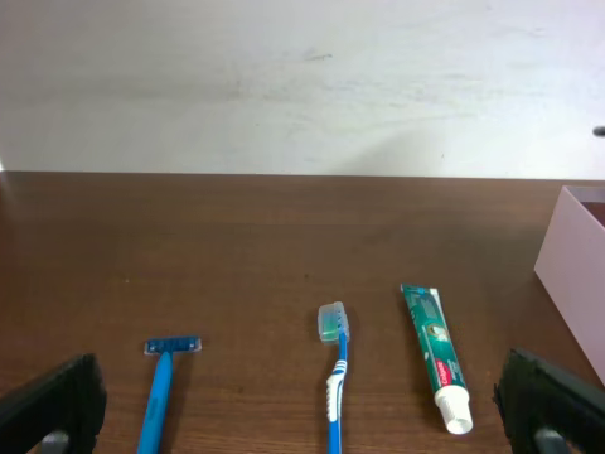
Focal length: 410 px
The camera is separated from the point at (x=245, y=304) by 37.6 cm.
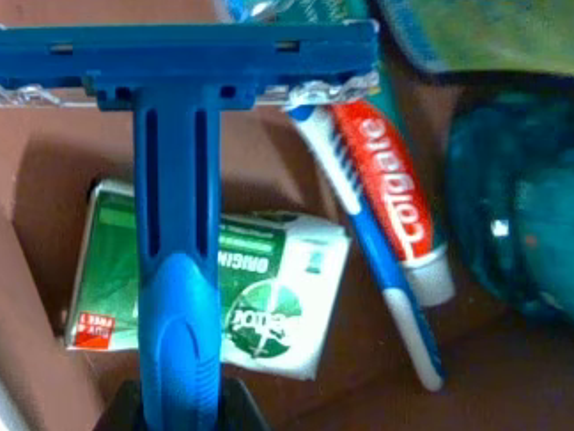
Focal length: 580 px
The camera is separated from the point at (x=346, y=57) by 7.5 cm.
